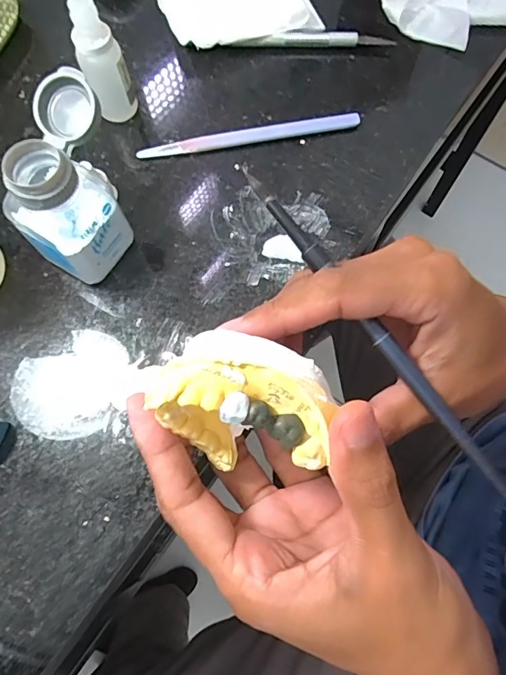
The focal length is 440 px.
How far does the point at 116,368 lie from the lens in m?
0.24

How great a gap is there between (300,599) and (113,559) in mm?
104

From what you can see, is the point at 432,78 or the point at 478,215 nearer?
the point at 432,78

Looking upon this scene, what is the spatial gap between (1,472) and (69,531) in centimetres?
4.6

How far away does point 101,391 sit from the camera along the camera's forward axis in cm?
23.9

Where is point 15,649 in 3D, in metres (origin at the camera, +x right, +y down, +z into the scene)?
(-0.108, 0.142, 0.199)

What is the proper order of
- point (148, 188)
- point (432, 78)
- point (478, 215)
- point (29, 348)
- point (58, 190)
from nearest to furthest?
point (58, 190) → point (29, 348) → point (148, 188) → point (432, 78) → point (478, 215)

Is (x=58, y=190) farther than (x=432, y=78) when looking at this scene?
No

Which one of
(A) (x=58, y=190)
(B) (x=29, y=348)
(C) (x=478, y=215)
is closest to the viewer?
(A) (x=58, y=190)

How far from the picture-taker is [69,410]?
235 millimetres

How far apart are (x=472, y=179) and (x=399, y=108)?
1.02 metres

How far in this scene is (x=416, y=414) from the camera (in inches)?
6.80

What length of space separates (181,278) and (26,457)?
12.4 centimetres

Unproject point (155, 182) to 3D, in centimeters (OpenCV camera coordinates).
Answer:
(-5.9, -9.4, 28.1)

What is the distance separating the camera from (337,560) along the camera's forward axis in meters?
0.15

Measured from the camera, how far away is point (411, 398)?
0.572ft

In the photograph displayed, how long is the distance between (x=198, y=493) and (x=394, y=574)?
0.07 m

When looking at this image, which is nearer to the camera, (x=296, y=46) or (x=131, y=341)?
(x=131, y=341)

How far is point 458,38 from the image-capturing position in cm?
32.7

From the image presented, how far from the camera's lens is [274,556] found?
16.4cm

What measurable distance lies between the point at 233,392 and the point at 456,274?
9.5 centimetres

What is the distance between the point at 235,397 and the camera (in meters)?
0.14

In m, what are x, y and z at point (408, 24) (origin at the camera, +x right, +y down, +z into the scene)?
(0.113, -0.224, 0.328)
